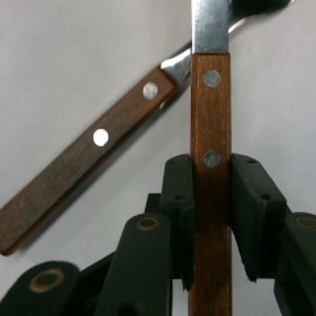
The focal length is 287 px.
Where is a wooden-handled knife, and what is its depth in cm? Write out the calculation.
Position in the image: (212, 119)
Opposite edges: (192, 158), (230, 158)
Size in pixels = 230 − 192 = 38 px
Real size ≈ 1.2 cm
Distance from the camera = focal length × real size / size in pixels = 287 × 1.2 / 38 = 9.1 cm
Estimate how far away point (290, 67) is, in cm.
12.6
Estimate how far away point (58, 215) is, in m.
0.121
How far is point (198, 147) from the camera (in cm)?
8.8
